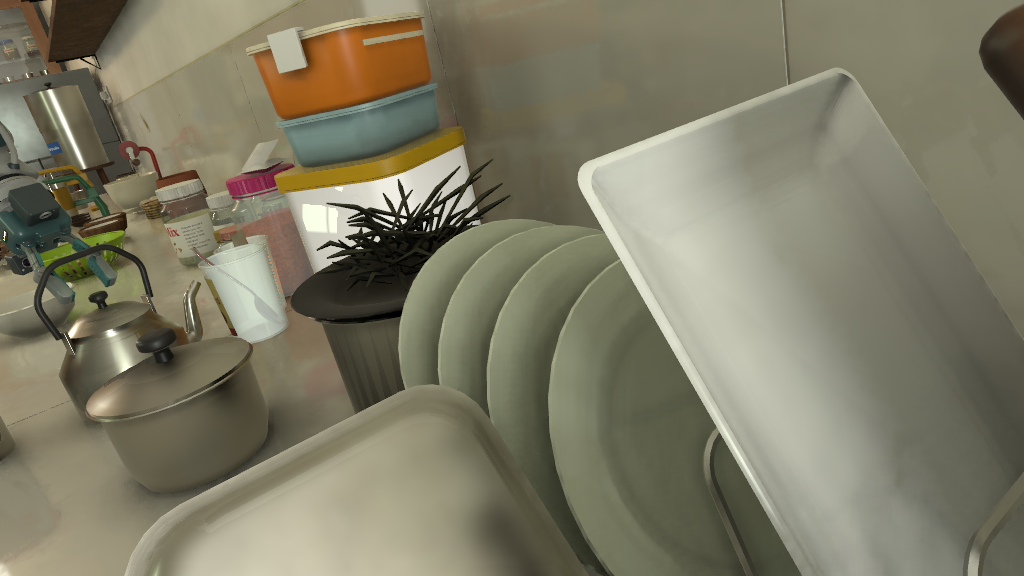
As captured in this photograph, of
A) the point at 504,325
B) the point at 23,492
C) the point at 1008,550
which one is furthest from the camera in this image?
the point at 23,492

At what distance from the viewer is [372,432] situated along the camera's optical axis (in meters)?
0.217

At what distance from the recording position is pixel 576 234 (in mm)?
394

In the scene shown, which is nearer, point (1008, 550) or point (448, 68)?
point (1008, 550)

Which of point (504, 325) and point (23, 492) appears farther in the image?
point (23, 492)

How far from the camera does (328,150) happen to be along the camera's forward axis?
62.0 cm

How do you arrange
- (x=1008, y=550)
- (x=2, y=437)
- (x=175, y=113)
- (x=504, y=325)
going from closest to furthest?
(x=1008, y=550)
(x=504, y=325)
(x=2, y=437)
(x=175, y=113)

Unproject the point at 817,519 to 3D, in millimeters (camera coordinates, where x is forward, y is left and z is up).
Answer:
(208, -95, -72)

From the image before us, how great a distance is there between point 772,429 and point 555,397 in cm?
8.4

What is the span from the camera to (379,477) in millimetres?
210

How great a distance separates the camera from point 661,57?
0.484 m

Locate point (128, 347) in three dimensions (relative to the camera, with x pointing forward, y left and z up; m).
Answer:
(0.682, 0.392, -0.061)

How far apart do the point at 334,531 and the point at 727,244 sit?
0.159 m

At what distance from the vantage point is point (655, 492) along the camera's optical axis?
277 mm

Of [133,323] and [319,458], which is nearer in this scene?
[319,458]

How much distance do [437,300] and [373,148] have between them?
268mm

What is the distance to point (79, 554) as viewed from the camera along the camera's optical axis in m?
0.482

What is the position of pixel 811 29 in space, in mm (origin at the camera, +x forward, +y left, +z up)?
(389, -175, 151)

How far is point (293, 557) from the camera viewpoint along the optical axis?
7.56 inches

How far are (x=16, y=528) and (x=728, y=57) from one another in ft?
2.129

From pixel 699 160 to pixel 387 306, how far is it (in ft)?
0.832

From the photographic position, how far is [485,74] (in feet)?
2.189

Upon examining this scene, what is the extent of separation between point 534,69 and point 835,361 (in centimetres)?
44.1
